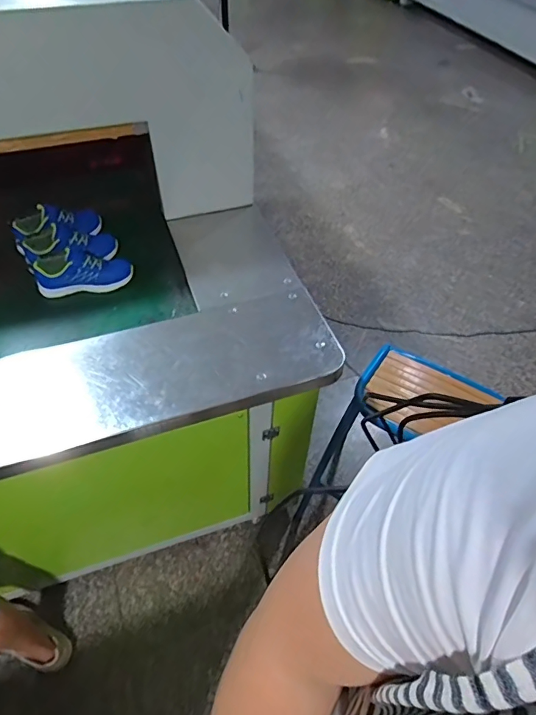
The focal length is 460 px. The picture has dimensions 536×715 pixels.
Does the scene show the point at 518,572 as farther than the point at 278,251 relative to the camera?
No

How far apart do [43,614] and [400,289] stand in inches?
72.18

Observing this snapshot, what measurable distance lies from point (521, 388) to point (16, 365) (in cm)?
185.2

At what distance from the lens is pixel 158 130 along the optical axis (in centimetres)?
105.1

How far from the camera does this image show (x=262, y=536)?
1.436m

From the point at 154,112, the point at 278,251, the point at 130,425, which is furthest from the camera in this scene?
the point at 278,251

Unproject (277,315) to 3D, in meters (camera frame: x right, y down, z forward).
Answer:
(0.020, -0.090, 1.002)

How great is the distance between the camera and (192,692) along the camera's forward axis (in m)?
1.192

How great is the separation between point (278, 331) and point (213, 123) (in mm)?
514

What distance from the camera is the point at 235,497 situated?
135.0cm

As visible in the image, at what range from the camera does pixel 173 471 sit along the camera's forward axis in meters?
1.257

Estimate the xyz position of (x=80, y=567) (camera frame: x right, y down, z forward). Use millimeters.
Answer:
(-501, 559, 1234)

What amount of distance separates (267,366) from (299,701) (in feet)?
2.050

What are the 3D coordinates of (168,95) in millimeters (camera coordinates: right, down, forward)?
(-216, -570, 1006)

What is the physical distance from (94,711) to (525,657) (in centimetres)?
135.2

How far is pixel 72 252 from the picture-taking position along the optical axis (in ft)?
3.396

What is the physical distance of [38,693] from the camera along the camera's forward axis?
114.2 centimetres

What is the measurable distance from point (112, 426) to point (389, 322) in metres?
1.461

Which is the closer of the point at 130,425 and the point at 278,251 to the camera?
the point at 130,425

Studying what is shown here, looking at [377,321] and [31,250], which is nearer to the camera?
[31,250]

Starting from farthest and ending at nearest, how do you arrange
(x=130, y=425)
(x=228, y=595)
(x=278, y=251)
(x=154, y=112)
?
(x=228, y=595) > (x=278, y=251) > (x=154, y=112) > (x=130, y=425)

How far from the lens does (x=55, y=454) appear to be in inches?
31.12

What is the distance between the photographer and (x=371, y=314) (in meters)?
2.065
